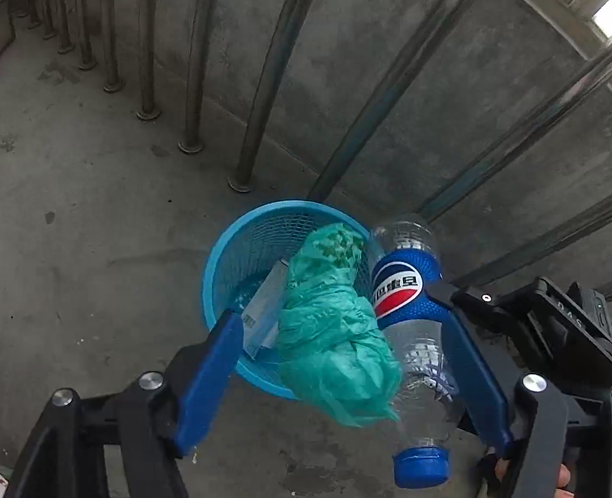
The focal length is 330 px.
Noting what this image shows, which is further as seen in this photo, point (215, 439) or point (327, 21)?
point (215, 439)

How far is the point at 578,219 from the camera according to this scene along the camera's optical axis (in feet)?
1.051

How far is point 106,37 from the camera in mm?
521

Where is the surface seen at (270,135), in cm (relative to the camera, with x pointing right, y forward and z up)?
(-8.1, 70.8, 24.9)

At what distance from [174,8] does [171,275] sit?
0.563 metres

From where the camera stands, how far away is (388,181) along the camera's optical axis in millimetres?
631

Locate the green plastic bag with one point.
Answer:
(338, 333)

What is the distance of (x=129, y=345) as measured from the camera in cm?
50.1

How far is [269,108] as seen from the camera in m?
0.462

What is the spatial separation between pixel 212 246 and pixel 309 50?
0.392 m

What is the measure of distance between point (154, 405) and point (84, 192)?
2.153 ft

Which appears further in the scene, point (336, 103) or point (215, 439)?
point (336, 103)

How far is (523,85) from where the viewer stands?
0.342 m

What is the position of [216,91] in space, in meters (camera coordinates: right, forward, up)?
(-0.210, 0.677, 0.352)

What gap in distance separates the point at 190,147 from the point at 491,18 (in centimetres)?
60.1

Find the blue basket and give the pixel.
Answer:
[229,259]

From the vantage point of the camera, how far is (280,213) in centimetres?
44.0

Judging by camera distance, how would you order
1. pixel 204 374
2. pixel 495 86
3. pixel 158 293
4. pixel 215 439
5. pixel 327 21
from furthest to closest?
1. pixel 158 293
2. pixel 215 439
3. pixel 327 21
4. pixel 495 86
5. pixel 204 374

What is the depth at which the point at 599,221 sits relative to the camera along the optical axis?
0.290m
